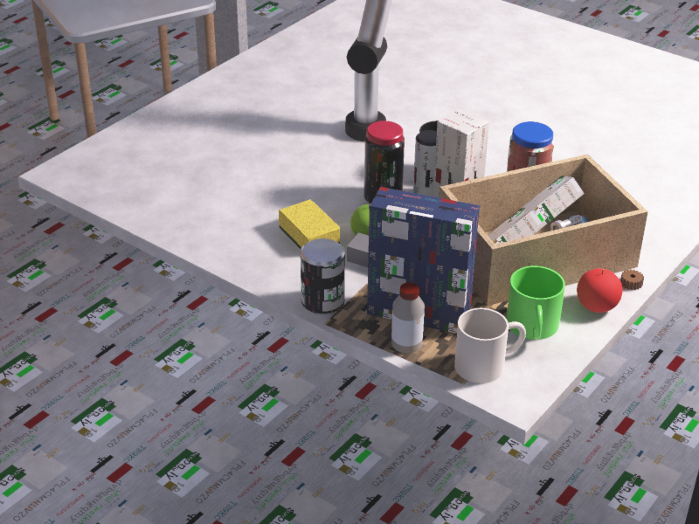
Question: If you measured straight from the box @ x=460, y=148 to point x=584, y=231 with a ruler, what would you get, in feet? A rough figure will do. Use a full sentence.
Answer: The 3D distance between the box @ x=460, y=148 and point x=584, y=231 comes to 1 ft.

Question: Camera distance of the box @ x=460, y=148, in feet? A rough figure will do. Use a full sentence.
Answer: The camera sees the box @ x=460, y=148 at a depth of 7 ft.

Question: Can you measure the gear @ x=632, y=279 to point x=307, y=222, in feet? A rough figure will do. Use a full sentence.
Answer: The estimated distance from point x=307, y=222 to the gear @ x=632, y=279 is 2 ft.

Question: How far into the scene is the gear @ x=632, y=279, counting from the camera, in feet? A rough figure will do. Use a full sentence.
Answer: The estimated depth of the gear @ x=632, y=279 from the camera is 7 ft.

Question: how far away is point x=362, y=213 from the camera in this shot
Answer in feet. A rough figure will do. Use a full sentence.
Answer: From the lens, point x=362, y=213 is about 7 ft away.

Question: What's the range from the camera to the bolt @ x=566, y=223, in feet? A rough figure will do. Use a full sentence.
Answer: Seen from the camera, the bolt @ x=566, y=223 lies at a depth of 7 ft.

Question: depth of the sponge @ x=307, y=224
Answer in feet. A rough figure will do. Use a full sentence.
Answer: Looking through the camera, the sponge @ x=307, y=224 is about 7 ft away.

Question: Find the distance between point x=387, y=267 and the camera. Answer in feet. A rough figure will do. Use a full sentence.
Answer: In this image, the depth of point x=387, y=267 is roughly 7 ft.

